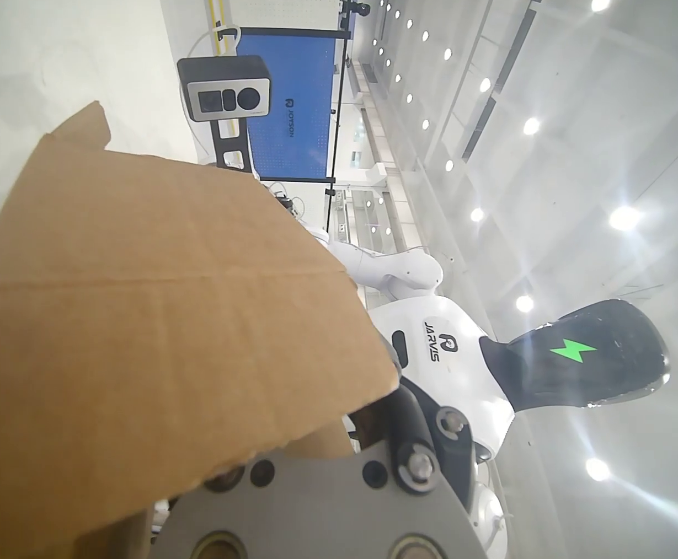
Input: What depth would a depth sensor at the camera report for the spot at pixel (x=174, y=29)? Answer in m.
Output: 1.50 m
Input: How big is the depth gap between the spot at pixel (x=553, y=150) and the spot at pixel (x=305, y=3)? Answer in m.
Output: 1.81 m
Input: please estimate depth for the blue panel near (x=292, y=118)
Answer in m.
Output: 2.80 m
Input: From where the camera stands, is the spot at pixel (x=593, y=156) or the spot at pixel (x=218, y=46) closer?
Output: The spot at pixel (x=218, y=46)
Input: Order the spot at pixel (x=337, y=75) and the spot at pixel (x=553, y=158) by distance to the camera: which is closest?
Output: The spot at pixel (x=337, y=75)
Input: Calculate the distance from the spot at pixel (x=553, y=150) to the blue panel near (x=292, y=118). Answer in m.
Output: 3.79 m
